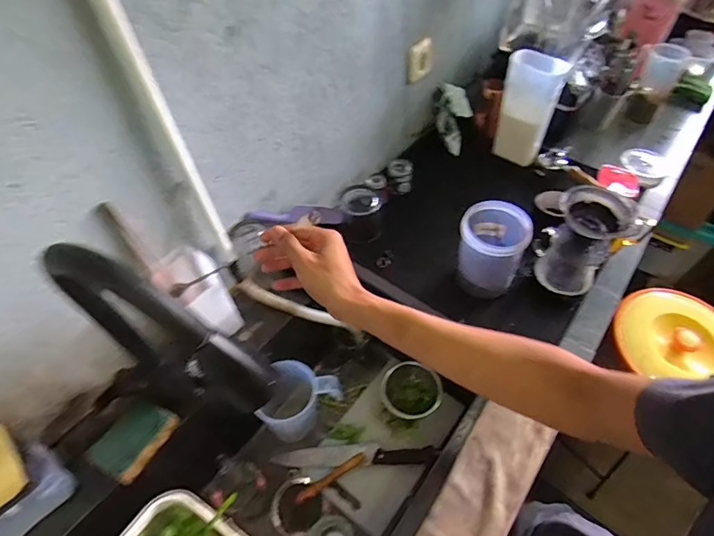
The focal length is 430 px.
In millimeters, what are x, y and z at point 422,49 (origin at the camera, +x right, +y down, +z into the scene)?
(142, -468, 903)

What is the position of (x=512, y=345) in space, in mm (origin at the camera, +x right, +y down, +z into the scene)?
(169, 84, 446)

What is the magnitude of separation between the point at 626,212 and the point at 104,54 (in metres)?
0.741

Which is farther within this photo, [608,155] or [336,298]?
[608,155]

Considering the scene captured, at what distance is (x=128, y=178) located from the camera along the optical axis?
1.838 feet

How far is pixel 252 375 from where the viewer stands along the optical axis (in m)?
0.438

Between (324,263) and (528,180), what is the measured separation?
0.730 meters

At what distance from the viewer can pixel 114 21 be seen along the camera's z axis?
1.507 feet

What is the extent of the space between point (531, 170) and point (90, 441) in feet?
3.308

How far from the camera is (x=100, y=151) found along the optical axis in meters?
0.521

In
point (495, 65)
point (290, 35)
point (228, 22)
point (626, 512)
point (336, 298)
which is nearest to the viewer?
point (336, 298)

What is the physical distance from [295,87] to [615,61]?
0.848m

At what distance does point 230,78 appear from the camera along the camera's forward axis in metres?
0.610

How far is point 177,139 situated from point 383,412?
2.018 feet

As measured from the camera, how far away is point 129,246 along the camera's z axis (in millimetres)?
602

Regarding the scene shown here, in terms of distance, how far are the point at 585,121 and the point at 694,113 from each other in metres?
0.422

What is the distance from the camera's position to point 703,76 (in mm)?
1292

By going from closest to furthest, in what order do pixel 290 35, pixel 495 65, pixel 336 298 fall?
pixel 336 298 → pixel 290 35 → pixel 495 65

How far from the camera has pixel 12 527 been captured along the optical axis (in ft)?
1.957

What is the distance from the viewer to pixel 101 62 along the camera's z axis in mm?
476

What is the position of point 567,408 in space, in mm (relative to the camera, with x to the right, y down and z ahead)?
(217, 145, 417)

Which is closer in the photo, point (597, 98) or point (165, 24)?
point (165, 24)

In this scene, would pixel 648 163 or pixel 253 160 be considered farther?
pixel 648 163
